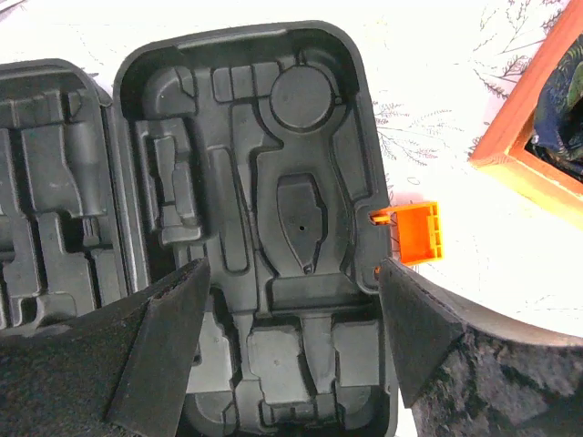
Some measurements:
forward reach from the gripper tips to the black tool case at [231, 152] (meters) ... 0.091
